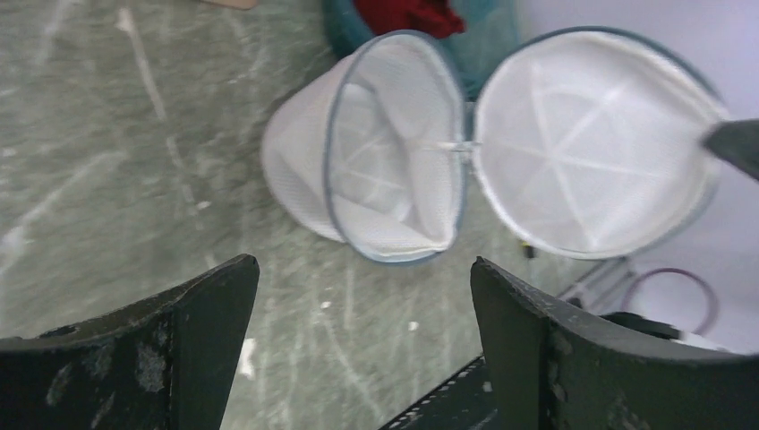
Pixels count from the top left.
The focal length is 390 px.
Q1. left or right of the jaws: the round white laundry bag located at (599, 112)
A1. Right.

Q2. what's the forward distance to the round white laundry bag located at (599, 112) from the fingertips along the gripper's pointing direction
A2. Around 11.0 cm.

